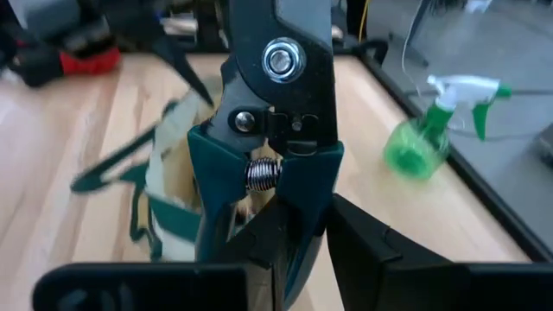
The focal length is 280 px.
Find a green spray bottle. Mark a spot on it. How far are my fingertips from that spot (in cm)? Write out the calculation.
Where the fingertips would meet: pixel (304, 204), depth: about 10.9 cm
Green spray bottle: pixel (417, 146), depth: about 41.7 cm
Forward = object depth - fingertip depth = 41.7 - 10.9 = 30.8 cm
Right of the fingertips: about 20.0 cm
Down from the fingertips: about -3.3 cm
Total distance = sqrt(forward^2 + right^2 + down^2) = sqrt(30.8^2 + 20.0^2 + (-3.3)^2) = 36.9 cm
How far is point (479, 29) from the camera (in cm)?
366.9
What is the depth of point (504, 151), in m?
1.933
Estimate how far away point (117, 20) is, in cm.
16.9
